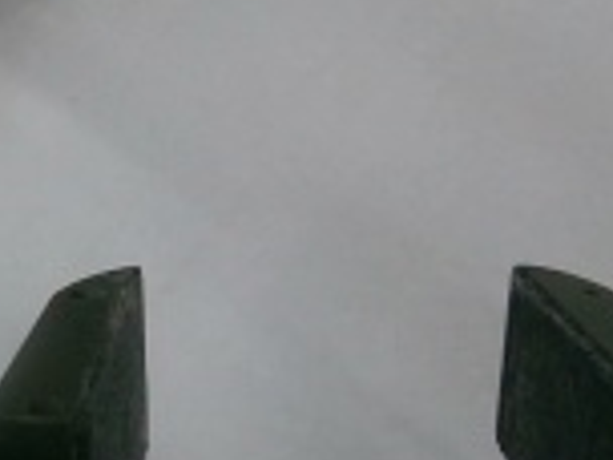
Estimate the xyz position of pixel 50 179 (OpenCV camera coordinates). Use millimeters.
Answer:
(-53, -10, 178)

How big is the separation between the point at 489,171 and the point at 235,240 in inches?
1.97

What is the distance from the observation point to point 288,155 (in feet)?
0.58

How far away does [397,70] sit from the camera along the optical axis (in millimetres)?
181

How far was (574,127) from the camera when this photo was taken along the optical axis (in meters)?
0.17

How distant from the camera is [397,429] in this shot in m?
0.15

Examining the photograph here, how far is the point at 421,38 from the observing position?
0.18 meters

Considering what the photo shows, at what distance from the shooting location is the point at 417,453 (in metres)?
0.15

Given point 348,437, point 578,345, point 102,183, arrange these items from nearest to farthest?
point 578,345 < point 348,437 < point 102,183

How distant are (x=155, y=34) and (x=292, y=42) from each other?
0.03m

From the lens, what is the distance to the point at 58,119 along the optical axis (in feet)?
0.60

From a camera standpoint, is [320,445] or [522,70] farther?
[522,70]

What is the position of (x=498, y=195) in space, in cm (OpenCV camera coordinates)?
(3.6, -0.6, 16.8)

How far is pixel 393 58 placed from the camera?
7.17 inches

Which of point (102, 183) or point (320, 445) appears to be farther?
point (102, 183)

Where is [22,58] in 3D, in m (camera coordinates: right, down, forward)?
(-0.062, -0.037, 0.191)

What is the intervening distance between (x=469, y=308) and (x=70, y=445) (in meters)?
0.10

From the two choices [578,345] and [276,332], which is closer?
[578,345]

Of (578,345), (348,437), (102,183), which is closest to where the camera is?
(578,345)

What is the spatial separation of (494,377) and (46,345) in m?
0.10

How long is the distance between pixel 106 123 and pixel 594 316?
122mm

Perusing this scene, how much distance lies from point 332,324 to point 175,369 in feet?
0.10

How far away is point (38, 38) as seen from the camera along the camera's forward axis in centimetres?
19.3
